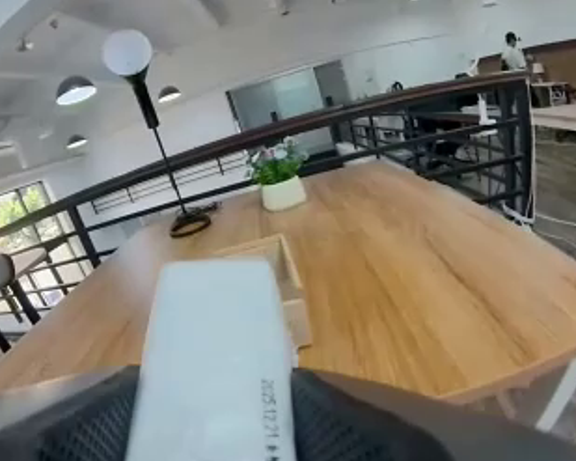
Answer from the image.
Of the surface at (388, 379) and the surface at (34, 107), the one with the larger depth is the surface at (34, 107).
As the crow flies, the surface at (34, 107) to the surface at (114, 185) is 5.7 metres.
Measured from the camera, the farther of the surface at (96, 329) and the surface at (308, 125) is the surface at (308, 125).
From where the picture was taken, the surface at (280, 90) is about 6.4 metres away.
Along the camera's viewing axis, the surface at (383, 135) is 4.2 metres out.
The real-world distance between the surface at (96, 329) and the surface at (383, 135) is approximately 4.5 metres.
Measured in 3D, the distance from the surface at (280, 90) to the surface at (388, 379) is 7.1 metres.
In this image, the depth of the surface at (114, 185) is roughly 1.3 metres.
